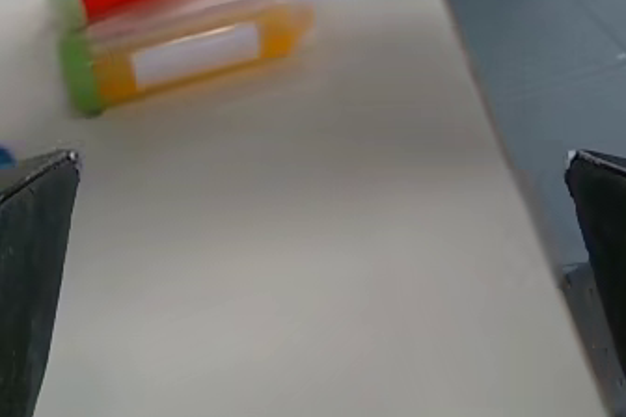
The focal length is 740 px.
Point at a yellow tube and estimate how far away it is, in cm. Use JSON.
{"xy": [108, 73], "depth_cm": 31.0}
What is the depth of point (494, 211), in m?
0.264
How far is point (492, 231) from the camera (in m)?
0.259
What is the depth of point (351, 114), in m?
0.306
